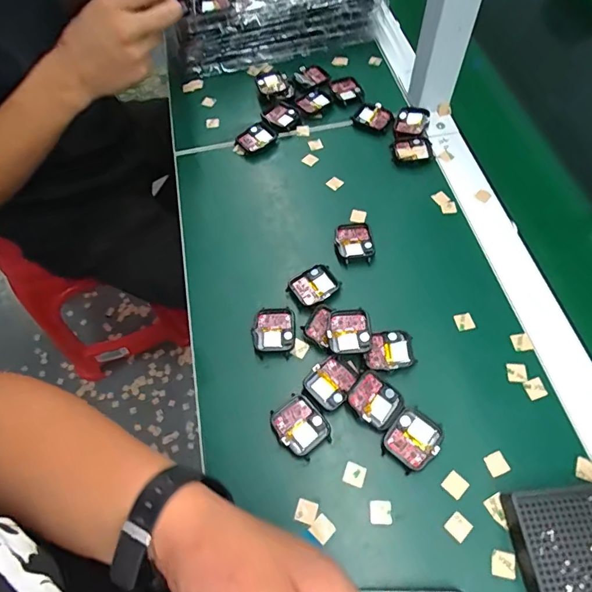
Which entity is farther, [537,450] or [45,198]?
[45,198]

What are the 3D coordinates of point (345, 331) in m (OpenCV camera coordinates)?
(0.043, 0.031, 0.383)

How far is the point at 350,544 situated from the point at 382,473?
0.056 metres

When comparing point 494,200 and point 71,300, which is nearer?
point 494,200

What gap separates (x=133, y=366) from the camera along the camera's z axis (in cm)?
117.9

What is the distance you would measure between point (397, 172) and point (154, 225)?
1.337 ft

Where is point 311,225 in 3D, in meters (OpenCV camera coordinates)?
(0.017, -0.076, 0.467)

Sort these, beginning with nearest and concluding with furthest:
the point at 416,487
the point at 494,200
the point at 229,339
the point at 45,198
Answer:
the point at 416,487, the point at 229,339, the point at 494,200, the point at 45,198

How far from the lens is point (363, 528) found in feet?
1.059

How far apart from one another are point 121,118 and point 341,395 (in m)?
0.703

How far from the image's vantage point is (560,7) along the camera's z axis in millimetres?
1218

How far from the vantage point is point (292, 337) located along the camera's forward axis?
0.395 metres

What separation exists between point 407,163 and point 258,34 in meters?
0.270

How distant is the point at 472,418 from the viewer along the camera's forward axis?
358 mm

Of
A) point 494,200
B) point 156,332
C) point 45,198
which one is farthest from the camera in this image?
point 156,332

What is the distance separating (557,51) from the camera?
4.343 ft

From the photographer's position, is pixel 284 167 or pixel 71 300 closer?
pixel 284 167

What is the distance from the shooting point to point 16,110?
0.477 m

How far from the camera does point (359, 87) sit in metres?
0.559

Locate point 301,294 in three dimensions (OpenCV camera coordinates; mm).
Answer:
(5, -1, 417)

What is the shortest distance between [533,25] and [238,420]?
1473 mm

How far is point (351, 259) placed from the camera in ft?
1.423

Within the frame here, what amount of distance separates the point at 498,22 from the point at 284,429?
142.7 cm
